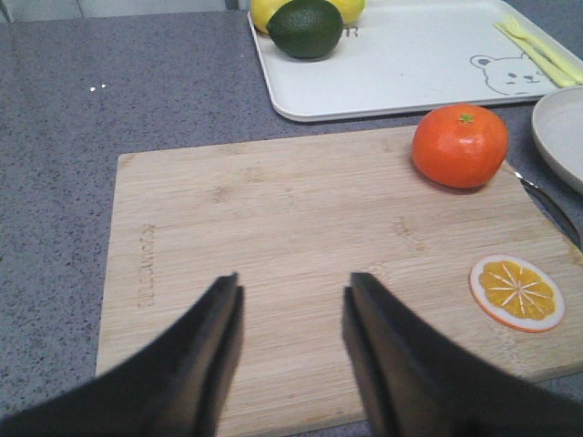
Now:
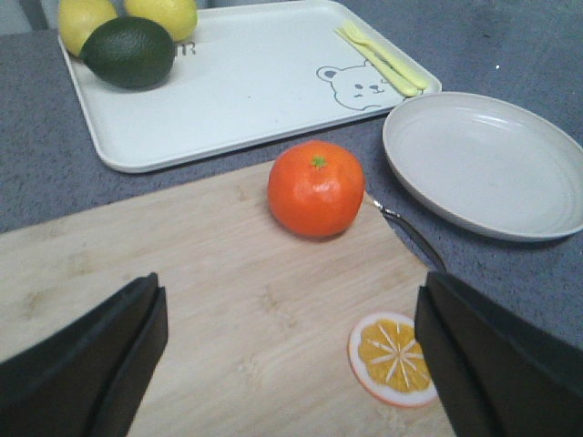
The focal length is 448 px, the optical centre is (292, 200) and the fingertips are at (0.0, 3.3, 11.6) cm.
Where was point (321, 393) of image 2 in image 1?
[438, 301]
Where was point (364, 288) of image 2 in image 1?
[493, 235]
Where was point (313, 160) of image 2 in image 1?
[461, 116]
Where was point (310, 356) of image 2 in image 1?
[433, 273]
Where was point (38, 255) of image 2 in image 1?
[225, 164]
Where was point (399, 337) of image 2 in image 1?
[521, 277]
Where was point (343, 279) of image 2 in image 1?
[473, 226]
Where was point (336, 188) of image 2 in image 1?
[480, 142]
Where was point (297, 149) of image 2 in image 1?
[446, 108]
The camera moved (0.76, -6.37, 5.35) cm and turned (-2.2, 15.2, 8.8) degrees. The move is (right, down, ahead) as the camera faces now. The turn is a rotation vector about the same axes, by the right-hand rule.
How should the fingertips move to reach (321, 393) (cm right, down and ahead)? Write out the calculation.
Same point in image 1: (438, 301)
Lens distortion: small
Corrected for the turn = (438, 301) rotated by (2.2, -15.2, -8.8) degrees = (326, 265)
Shift in y = 265 - 393 = -128 px
Pixels from centre = 265 - 200 = 65 px
Depth = (focal length * move down - pixels from centre * move ahead) / shift = (448 * (-6.37) - 65 * 5.35) / (-128) = (-2853.76 - 347.75) / (-128) = -3201.51 / (-128) = 25.0 cm
Right of the camera = (x - centre x) * depth / focal length = (321 - 292) * 25.0 / 448 = 1.6 cm
Down from the camera = (y - centre y) * depth / focal length = (393 - 200) * 25.0 / 448 = 10.8 cm
From the fingertips = (right, down, depth) - fingertips = (1.6, 10.8, 25.0) - (0.0, 3.3, 11.6) = (1.6, 7.5, 13.4) cm
Would the fingertips close on that exact spot? no
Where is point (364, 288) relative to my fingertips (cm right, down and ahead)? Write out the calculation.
Same point in image 1: (493, 235)
Lens distortion: small
Corrected for the turn = (493, 235) rotated by (2.2, -15.2, -8.8) degrees = (364, 196)
Shift in y = 196 - 288 = -92 px
Pixels from centre = 196 - 200 = -4 px
Depth = (focal length * move down - pixels from centre * move ahead) / shift = (448 * (-6.37) - (-4) * 5.35) / (-92) = (-2853.76 - (-21.4)) / (-92) = -2832.36 / (-92) = 30.8 cm
Right of the camera = (x - centre x) * depth / focal length = (364 - 292) * 30.8 / 448 = 5.0 cm
Down from the camera = (y - centre y) * depth / focal length = (288 - 200) * 30.8 / 448 = 6.0 cm
From the fingertips = (right, down, depth) - fingertips = (5.0, 6.0, 30.8) - (0.0, 3.3, 11.6) = (5.0, 2.7, 19.2) cm
Would the fingertips close on that exact spot? no
